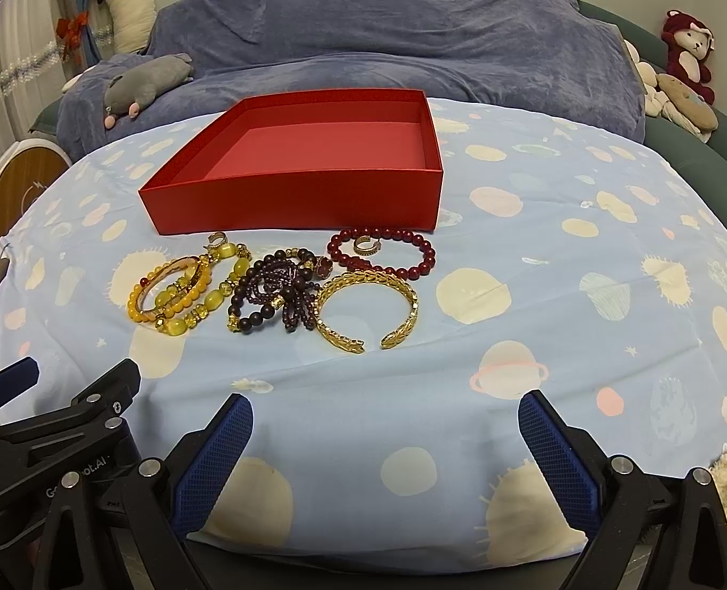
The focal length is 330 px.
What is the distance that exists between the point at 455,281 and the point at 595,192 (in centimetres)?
23.5

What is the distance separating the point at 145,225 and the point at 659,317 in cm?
45.2

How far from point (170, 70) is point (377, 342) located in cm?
144.2

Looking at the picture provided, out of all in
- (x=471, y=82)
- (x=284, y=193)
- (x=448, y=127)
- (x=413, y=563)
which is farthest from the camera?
(x=471, y=82)

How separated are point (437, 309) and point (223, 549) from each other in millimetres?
171

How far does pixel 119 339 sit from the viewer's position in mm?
183

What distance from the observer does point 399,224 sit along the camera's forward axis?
0.23m

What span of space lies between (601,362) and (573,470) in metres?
0.12

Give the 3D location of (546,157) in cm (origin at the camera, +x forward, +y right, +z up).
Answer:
(33.4, 22.0, 17.1)

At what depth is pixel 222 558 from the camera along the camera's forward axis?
0.10m

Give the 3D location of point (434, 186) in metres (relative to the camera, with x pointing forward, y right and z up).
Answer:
(0.205, 0.046, 0.071)

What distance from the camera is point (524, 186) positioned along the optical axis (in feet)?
0.93

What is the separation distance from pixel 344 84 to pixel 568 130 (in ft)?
2.16

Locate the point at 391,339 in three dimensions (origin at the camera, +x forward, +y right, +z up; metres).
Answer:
(0.173, 0.015, -0.023)

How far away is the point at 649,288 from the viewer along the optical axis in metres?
0.19

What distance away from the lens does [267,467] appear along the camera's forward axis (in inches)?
5.19

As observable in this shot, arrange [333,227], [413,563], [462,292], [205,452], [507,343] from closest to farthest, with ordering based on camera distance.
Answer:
[205,452] → [413,563] → [507,343] → [462,292] → [333,227]

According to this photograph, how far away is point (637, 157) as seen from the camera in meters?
0.38

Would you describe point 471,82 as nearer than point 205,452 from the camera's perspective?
No

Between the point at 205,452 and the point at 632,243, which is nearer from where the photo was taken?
the point at 205,452

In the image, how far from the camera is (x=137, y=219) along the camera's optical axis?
280 millimetres

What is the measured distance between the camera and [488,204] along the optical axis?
0.847 feet
